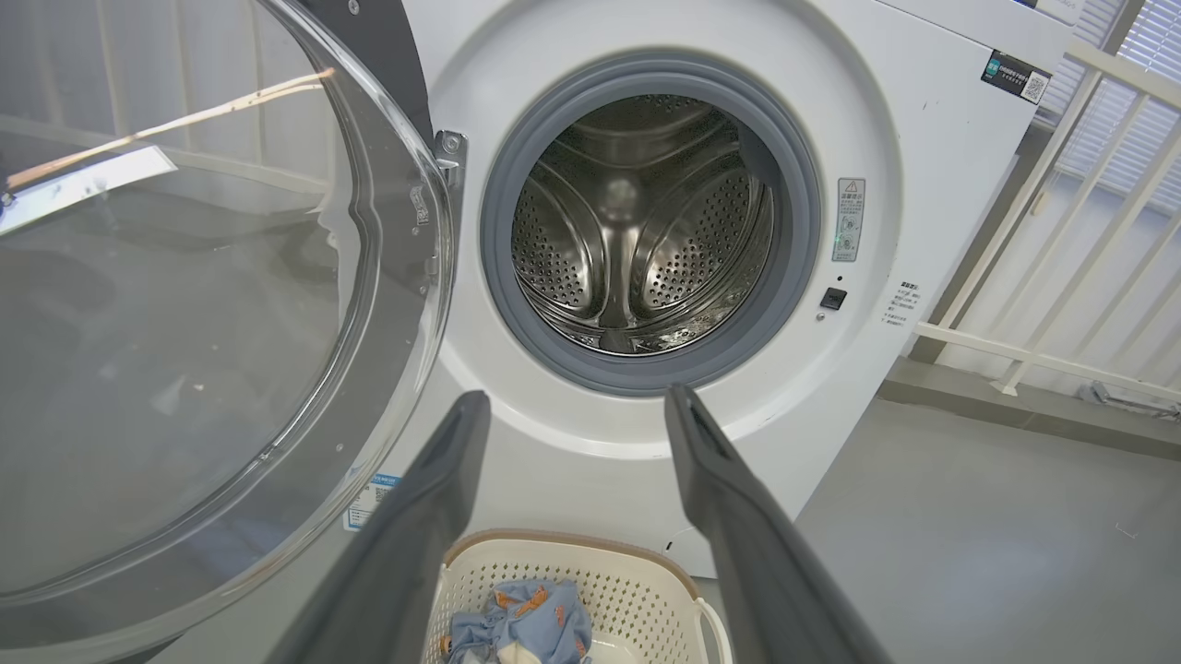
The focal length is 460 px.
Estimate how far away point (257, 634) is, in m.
0.474
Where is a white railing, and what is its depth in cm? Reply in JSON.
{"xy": [1055, 351], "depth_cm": 128.3}
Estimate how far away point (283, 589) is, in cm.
51.8
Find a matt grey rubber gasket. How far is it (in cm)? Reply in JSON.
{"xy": [633, 75], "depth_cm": 37.4}
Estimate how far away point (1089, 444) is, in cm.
131.7
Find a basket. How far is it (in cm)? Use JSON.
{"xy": [646, 605], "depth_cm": 53.7}
